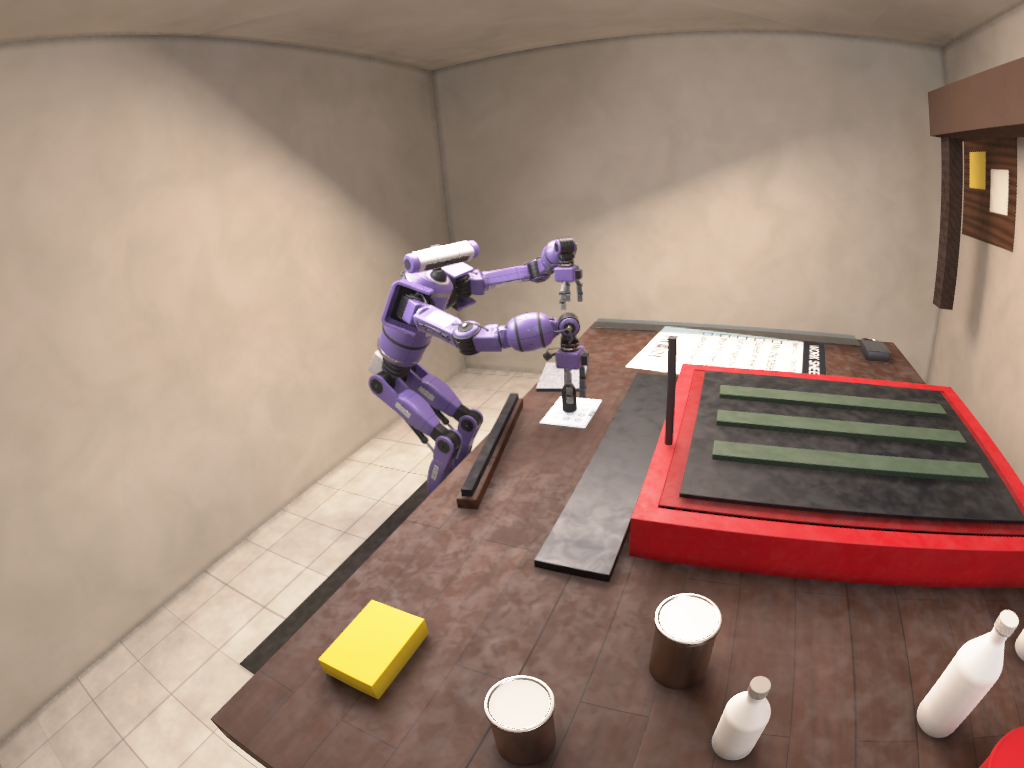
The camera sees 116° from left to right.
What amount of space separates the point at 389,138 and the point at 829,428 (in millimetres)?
3165

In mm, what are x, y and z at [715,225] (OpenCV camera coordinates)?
(1373, -1070, 3099)

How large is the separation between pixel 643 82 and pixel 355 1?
77.17 inches

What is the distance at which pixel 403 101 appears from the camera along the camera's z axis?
3.194 m

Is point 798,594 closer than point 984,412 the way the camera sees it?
Yes

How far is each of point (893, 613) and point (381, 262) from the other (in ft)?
10.668

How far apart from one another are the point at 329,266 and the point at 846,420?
2.699 meters

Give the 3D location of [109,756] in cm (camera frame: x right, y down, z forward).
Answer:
(-148.0, 136.9, 105.6)

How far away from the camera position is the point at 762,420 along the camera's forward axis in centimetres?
125.5

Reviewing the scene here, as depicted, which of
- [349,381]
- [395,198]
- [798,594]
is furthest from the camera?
[395,198]

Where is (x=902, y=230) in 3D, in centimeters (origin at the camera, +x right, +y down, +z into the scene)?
(258.5, -101.6, 252.8)

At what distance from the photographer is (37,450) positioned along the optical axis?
4.334 ft

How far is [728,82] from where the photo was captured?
8.741 feet

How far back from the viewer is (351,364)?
3.067 metres

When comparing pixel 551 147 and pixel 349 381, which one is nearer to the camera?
pixel 349 381

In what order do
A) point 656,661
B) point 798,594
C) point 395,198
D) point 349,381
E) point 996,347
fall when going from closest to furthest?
point 656,661, point 798,594, point 996,347, point 349,381, point 395,198

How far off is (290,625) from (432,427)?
1.072m

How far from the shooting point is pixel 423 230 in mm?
3632

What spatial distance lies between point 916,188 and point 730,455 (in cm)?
286.1

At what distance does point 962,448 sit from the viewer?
98.1cm

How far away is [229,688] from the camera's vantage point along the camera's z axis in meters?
1.463

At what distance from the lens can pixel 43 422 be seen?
1347 millimetres

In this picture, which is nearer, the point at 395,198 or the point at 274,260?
the point at 274,260
